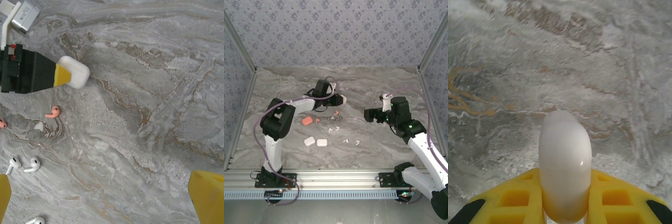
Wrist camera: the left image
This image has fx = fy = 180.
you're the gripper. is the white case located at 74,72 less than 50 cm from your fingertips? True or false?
True
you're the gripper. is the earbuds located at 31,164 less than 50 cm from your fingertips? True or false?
True
